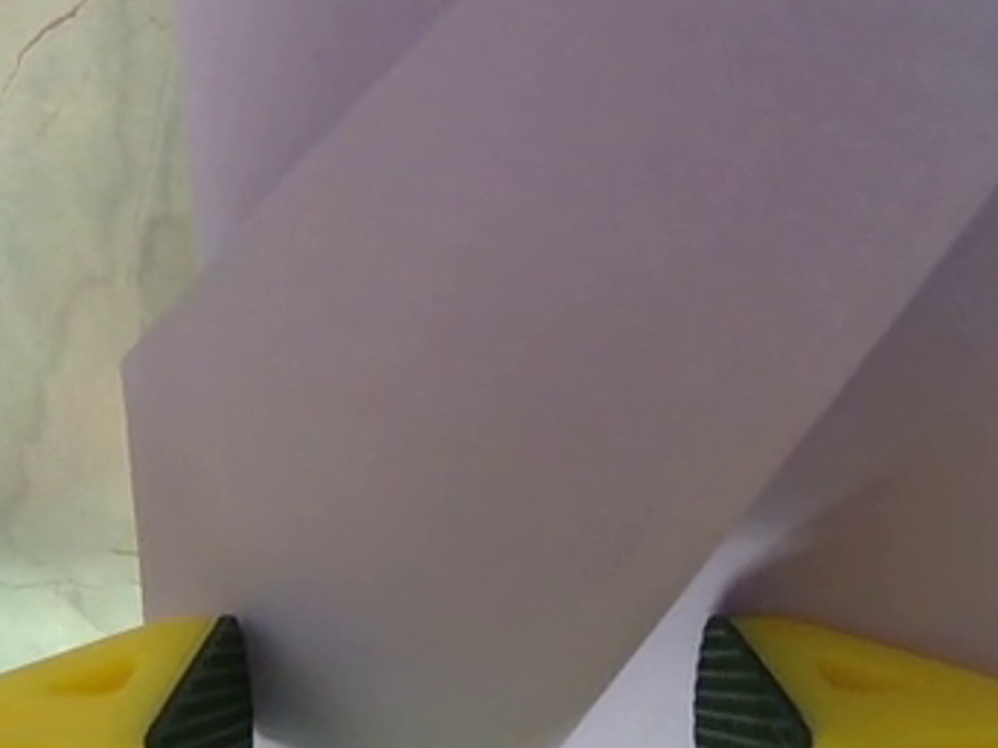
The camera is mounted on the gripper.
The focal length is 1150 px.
Before approaching the paper located at (481, 376), how far must I move horizontally and vertically to be lined up, in metres? 0.000 to the right; 0.023 up
Tell me whether the jaws would still fall short of the paper located at (481, 376) once pushed 0.02 m along their axis. No
